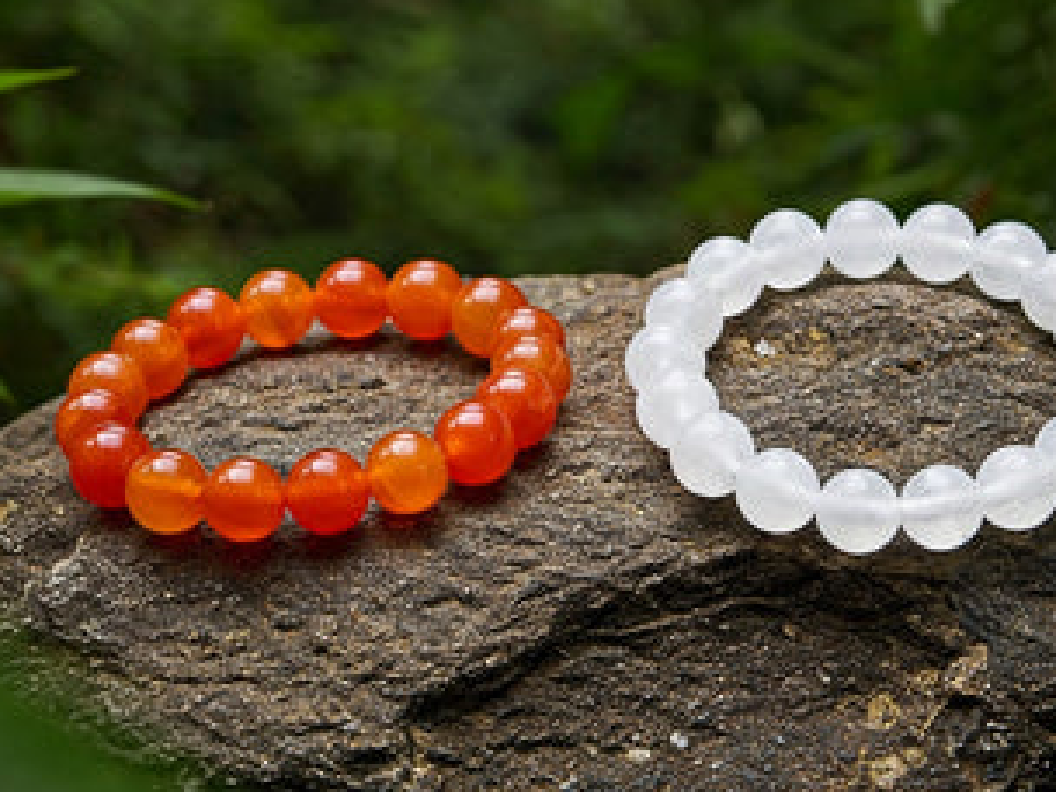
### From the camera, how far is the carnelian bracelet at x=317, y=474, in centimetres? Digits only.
38.7

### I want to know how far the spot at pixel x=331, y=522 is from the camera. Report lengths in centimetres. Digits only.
38.9

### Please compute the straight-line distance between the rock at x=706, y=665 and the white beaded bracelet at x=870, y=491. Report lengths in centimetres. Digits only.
3.3

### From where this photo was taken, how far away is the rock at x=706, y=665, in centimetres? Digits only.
37.7

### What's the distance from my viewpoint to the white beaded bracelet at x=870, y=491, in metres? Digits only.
0.378

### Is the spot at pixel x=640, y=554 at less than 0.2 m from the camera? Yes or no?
no

